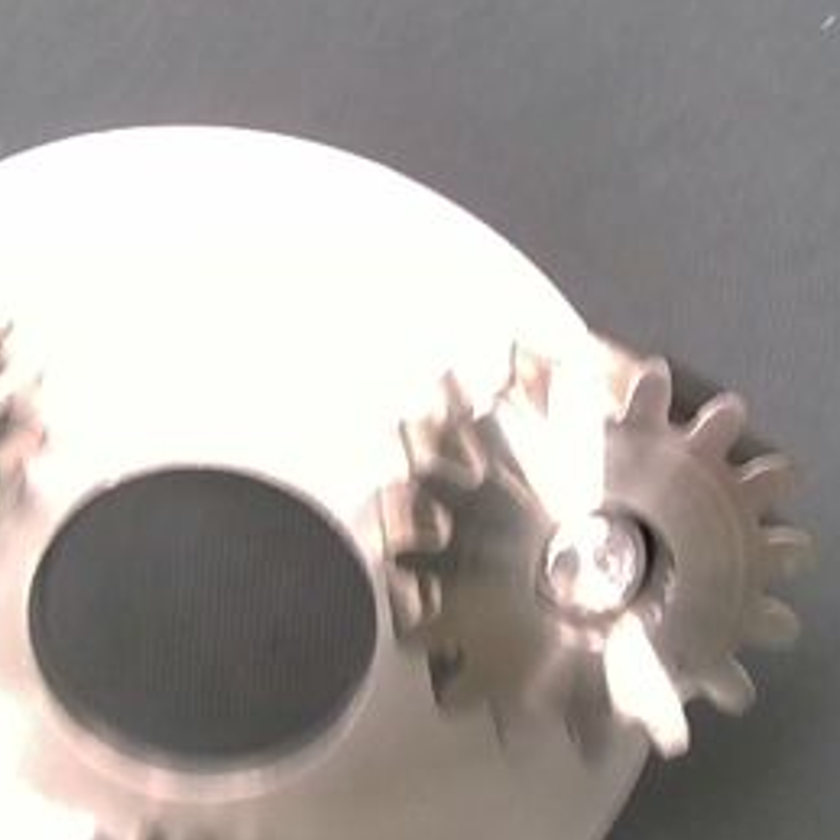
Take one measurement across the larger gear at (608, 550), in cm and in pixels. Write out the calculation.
Physical size ≈ 4.5 cm
Opposite edges: (397, 495), (767, 591)
Apparent size = √((767 − 397)² + (591 − 495)²) = 382 px
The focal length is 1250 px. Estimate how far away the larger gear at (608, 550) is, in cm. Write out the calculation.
Depth = focal length × physical size ÷ apparent size = 1250 × 4.5 ÷ 382 = 14.7 cm
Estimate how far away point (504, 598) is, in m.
0.146
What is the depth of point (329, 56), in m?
0.167
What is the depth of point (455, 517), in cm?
14.3
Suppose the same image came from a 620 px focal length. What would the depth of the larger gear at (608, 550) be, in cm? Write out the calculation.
Depth = focal length × physical size ÷ apparent size = 620 × 4.5 ÷ 382 = 7.3 cm
